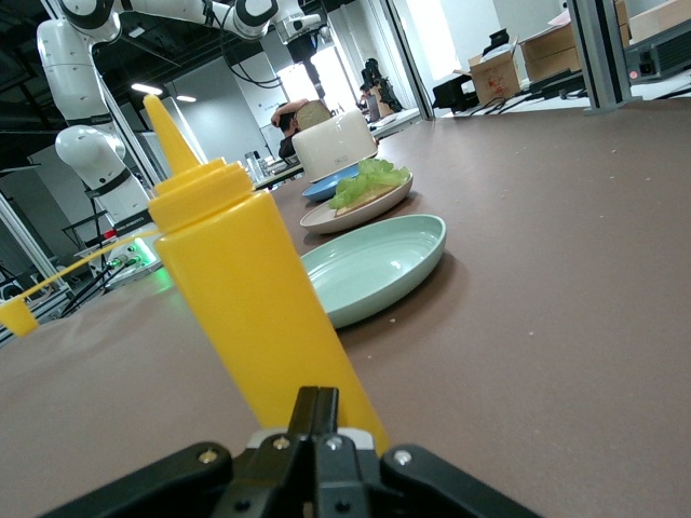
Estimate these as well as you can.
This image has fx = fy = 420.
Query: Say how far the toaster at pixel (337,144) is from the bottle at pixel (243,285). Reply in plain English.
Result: 1.147 m or so.
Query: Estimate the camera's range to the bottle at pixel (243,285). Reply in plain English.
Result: About 0.121 m from the camera.
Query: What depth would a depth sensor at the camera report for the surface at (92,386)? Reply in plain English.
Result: 0.463 m.
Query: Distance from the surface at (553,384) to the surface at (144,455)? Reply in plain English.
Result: Approximately 0.265 m.
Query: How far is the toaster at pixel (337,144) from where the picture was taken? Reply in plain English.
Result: About 1.214 m from the camera.
